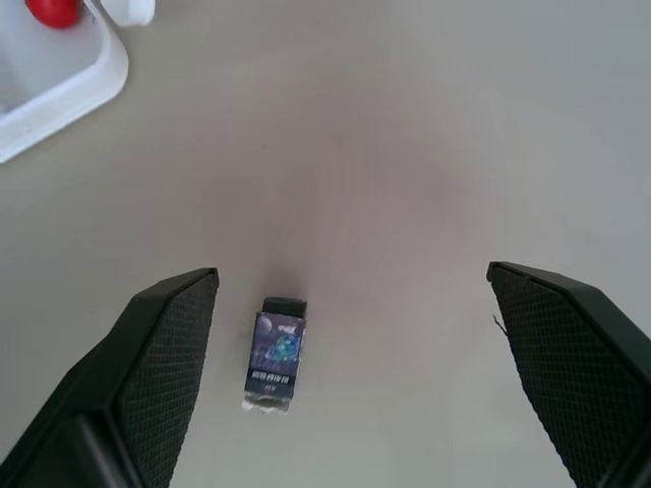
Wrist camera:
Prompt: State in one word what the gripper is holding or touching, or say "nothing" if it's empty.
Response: nothing

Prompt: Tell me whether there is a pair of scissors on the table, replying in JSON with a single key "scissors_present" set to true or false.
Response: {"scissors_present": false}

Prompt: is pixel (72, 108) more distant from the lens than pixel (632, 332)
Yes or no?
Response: Yes.

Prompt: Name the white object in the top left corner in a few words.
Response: a white tray or container

